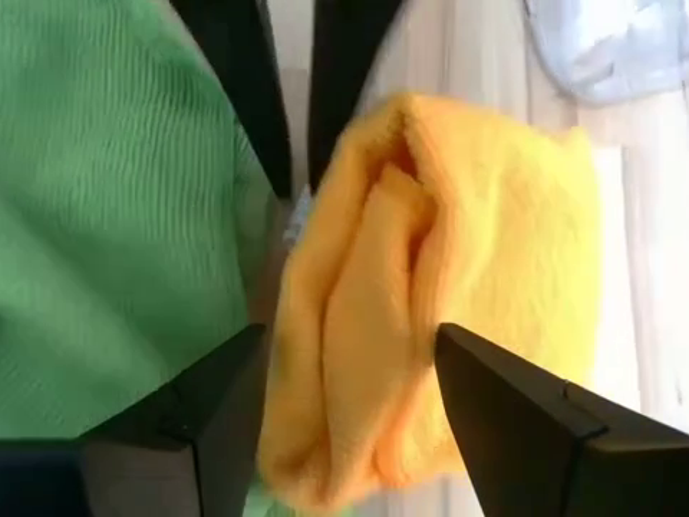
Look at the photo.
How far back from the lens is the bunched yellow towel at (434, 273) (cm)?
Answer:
10.6 centimetres
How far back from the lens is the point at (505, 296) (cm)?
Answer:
12.7 centimetres
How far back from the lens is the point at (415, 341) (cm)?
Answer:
10.5 centimetres
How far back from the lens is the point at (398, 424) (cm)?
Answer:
11.0 centimetres
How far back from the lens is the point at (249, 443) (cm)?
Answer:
8.5 centimetres
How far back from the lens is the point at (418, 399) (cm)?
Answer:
11.0 centimetres
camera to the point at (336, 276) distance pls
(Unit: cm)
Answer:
11.3 centimetres
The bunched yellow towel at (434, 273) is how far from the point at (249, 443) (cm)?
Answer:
5.3 centimetres
